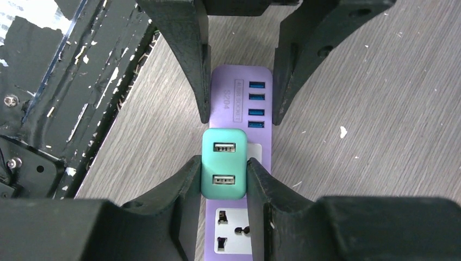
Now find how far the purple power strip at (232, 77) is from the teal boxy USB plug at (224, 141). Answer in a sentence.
Taking depth into account, the teal boxy USB plug at (224, 141) and the purple power strip at (232, 77) are 0.069 m apart.
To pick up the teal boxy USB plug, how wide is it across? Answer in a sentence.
To grasp the teal boxy USB plug, the gripper must open about 0.025 m.
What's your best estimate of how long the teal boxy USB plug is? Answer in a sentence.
Based on the photo, the length of the teal boxy USB plug is estimated at 0.039 m.
